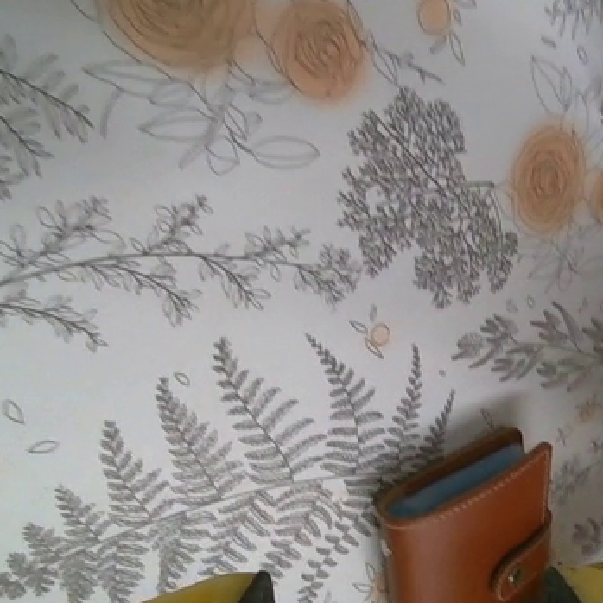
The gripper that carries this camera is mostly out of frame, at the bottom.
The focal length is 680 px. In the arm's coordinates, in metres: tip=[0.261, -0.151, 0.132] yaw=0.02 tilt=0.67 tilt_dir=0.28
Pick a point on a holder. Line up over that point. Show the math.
Holder: pixel (463, 576)
Going straight down, the gripper lands at: (145, 383)
Gap right in the image ≈ 0.103 m
Gap up in the image ≈ -0.097 m
Image right, in the arm's axes = (cos(yaw), sin(yaw)) = (cos(0.02), sin(0.02)) = (1.000, 0.020)
Image up, in the arm's axes = (-sin(yaw), cos(yaw)) = (-0.020, 1.000)
Move = gap right × image right + gap up × image up = 0.103 × (1.000, 0.020) + (-0.097) × (-0.020, 1.000) = (0.105, -0.095) m
New position = tip + move = (0.261, -0.151) + (0.105, -0.095) = (0.366, -0.246) m
Distance to move = √(0.105² + (-0.095)²) = 0.142 m
Already lined up (within 0.02 m)? 0.142 ≥ 0.02, so no
